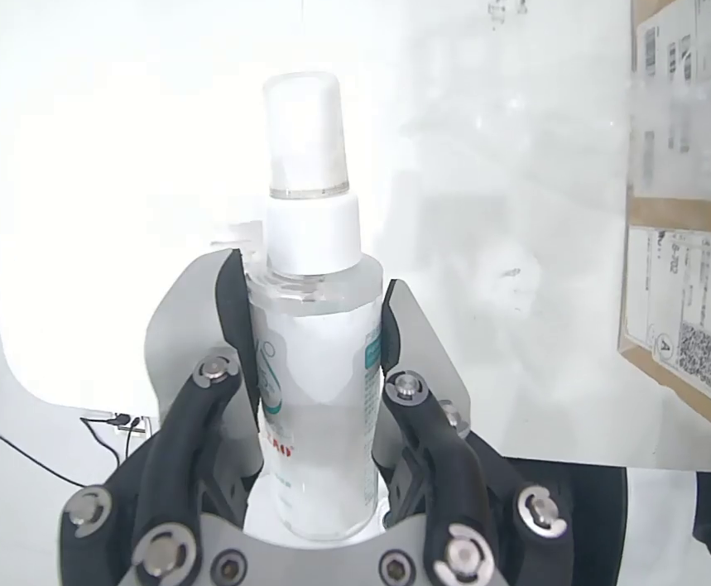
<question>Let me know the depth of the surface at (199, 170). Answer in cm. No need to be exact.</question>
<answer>28 centimeters</answer>
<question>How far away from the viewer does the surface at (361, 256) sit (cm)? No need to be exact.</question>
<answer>12 centimeters</answer>
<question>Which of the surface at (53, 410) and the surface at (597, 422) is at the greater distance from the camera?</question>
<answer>The surface at (53, 410)</answer>
